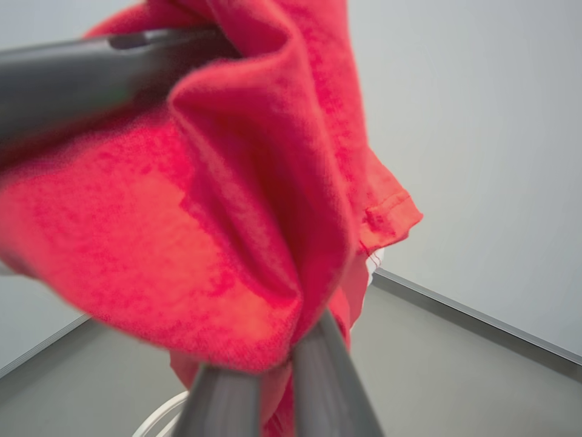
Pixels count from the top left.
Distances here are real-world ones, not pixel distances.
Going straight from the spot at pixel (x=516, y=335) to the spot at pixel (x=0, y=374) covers 0.942 metres.
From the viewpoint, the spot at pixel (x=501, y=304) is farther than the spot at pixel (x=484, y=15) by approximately 0.175 metres.
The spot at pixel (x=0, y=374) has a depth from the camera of 0.448 metres.
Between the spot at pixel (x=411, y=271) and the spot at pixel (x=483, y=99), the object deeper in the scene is the spot at pixel (x=411, y=271).
